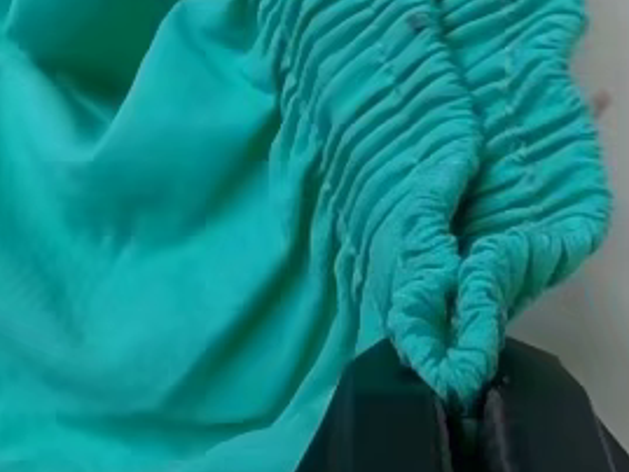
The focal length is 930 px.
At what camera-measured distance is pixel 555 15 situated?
9.7 cm

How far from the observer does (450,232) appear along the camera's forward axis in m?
0.09

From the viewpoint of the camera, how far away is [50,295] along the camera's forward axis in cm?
12.8

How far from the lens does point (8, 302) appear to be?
12.9 cm

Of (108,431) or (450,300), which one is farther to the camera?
(108,431)

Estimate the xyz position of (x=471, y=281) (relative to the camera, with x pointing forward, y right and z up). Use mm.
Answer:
(83, 14, -4)

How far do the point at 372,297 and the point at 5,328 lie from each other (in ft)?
0.20

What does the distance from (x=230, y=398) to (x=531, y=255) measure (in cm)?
4.7

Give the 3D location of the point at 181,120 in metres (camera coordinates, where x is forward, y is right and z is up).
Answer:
(0.120, -0.017, 0.015)

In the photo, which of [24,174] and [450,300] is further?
[24,174]

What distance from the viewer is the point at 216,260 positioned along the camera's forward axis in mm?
120

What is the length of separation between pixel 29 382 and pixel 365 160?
6.0 centimetres

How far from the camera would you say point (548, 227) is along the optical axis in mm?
87

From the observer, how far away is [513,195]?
90 mm

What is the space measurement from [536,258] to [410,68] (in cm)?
2.7

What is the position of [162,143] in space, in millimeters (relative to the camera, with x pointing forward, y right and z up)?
(120, -19, 12)

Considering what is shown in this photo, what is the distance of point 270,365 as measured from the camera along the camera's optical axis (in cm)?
11.5

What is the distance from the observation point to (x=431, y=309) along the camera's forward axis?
82mm
